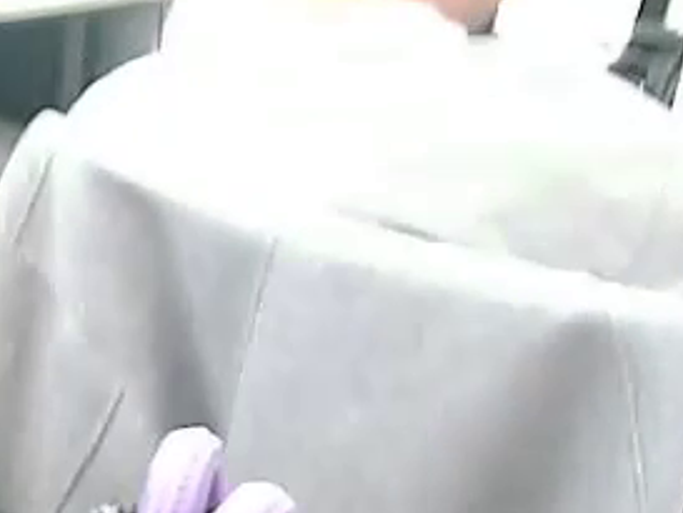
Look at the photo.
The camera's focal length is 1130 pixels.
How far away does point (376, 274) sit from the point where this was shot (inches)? 25.4
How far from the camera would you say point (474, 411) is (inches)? 25.7
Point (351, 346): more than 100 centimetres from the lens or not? No
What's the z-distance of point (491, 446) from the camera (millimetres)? 663
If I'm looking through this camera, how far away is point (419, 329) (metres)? 0.645
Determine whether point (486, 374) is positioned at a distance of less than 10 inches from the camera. No
